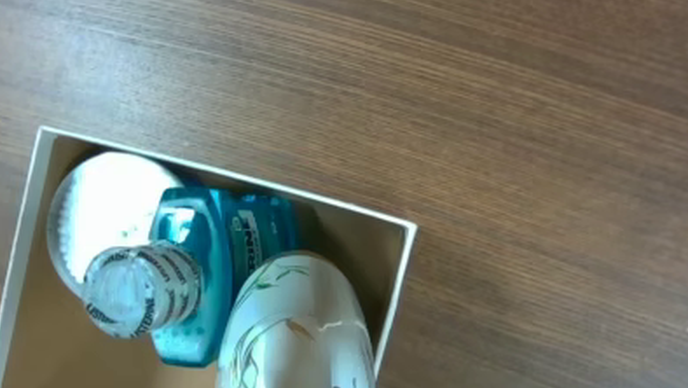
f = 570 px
What distance separates the box located at (13, 359) from the camera in millimetres? Leave out the unit.
Answer:
273
What distance is there between the surface at (488, 322) and the box located at (13, 359) in millimetres? Leave out the unit.
Answer:
266
Which of the surface at (465, 350) and the surface at (30, 311) is the camera farther from?
Answer:
surface at (465, 350)
Between the surface at (196, 110) and the surface at (233, 44), how far is it in millimetres? Leave out the unit.
Answer:
48
What is the depth value of the surface at (488, 322) in millimetres? Leave out the unit.
Answer:
343
